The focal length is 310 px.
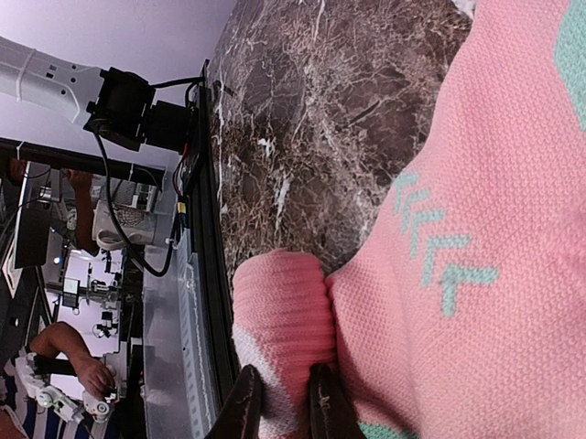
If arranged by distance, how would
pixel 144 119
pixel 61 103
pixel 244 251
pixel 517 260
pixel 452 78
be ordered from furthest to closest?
pixel 144 119 → pixel 61 103 → pixel 244 251 → pixel 452 78 → pixel 517 260

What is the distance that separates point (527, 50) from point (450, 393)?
74 mm

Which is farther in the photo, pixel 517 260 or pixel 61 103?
pixel 61 103

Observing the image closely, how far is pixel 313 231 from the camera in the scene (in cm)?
12.8

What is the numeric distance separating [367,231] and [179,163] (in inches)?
15.85

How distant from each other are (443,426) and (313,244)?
8.9 centimetres

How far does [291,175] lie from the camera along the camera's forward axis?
15.1cm

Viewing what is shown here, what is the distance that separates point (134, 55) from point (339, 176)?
1.896ft

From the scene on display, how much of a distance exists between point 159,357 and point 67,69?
15.65 inches

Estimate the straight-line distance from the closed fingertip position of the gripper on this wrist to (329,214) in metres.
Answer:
0.063

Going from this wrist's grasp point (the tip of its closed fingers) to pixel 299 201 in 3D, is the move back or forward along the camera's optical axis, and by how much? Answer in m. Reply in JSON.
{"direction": "forward", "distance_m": 0.047}

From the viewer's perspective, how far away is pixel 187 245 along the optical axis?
315 millimetres

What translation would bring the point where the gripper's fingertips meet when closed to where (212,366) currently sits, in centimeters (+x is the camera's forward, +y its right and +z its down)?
(11.6, -5.3, 5.6)

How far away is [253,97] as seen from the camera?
0.221 metres

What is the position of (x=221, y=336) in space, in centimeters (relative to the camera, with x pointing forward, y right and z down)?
(20.1, -4.3, 7.9)

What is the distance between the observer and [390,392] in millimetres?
69

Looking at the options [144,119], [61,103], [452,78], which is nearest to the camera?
[452,78]

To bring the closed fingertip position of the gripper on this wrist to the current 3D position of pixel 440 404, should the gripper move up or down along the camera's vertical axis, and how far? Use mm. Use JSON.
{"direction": "up", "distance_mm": 17}

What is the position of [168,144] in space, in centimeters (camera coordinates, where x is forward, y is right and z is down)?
(38.0, -15.0, -9.9)

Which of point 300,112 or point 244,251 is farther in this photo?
point 244,251

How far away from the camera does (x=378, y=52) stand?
0.349 feet

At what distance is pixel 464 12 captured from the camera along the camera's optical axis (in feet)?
0.235

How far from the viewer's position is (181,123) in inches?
14.67

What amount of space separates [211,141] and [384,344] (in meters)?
0.277

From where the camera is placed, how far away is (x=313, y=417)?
64 mm

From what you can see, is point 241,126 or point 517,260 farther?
point 241,126

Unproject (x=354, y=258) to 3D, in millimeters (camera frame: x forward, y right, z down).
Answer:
(97, 22, 12)
